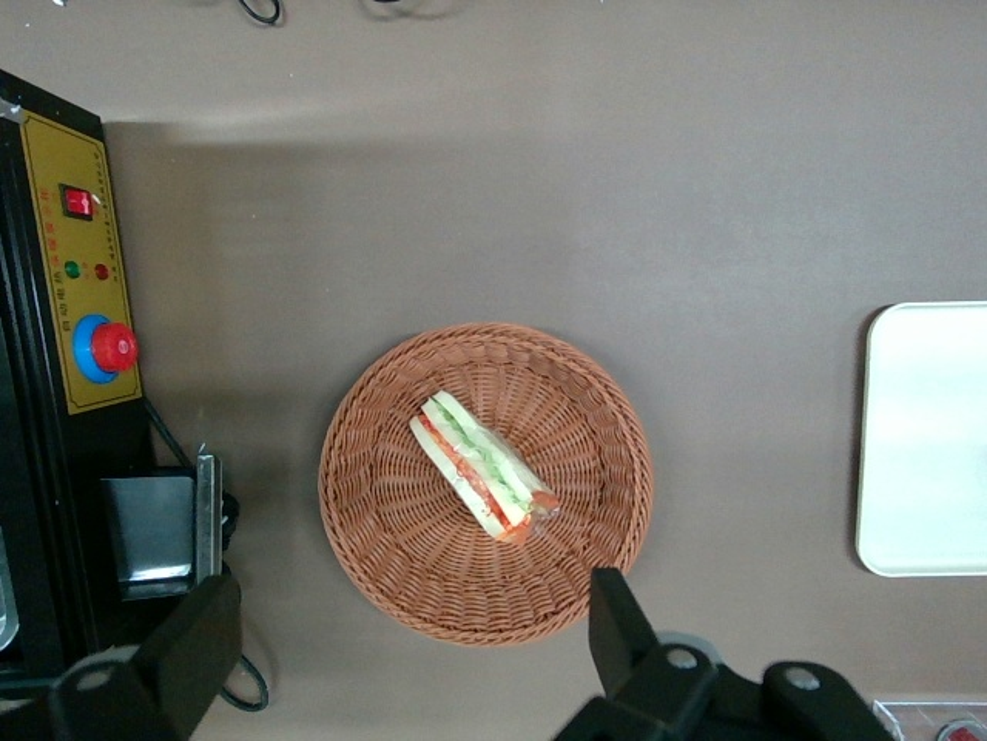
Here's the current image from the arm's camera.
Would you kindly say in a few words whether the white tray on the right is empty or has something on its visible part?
Its visible part is empty.
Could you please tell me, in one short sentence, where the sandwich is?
The sandwich is in the round wicker basket.
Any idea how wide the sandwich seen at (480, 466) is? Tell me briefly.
Around 5cm, I'd say.
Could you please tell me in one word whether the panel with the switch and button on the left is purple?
Yellow
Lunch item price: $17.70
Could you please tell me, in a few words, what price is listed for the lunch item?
$17.70
